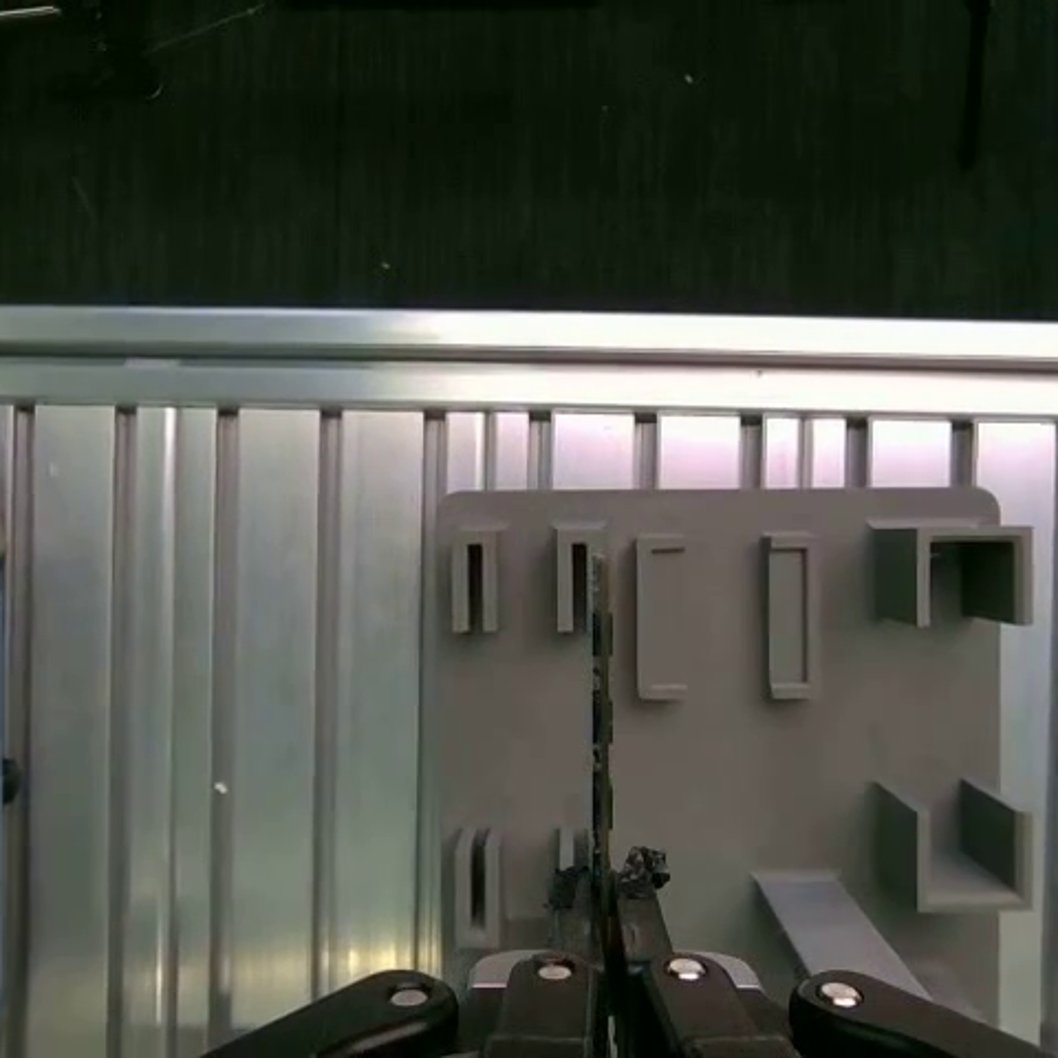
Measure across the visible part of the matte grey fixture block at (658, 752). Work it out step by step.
True span ≈ 20.9 cm
Opposite edges: (433, 752), (999, 752)
Span in the image = 999 - 433 = 566 px
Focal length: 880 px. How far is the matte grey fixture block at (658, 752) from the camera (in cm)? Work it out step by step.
Distance = focal length × true span / span in the image = 880 × 20.9 / 566 = 32.5 cm
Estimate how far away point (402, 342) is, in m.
0.327
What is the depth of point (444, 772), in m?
0.324
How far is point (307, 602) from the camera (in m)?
0.330
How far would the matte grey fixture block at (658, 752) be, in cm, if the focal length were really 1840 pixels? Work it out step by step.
Distance = focal length × true span / span in the image = 1840 × 20.9 / 566 = 67.9 cm
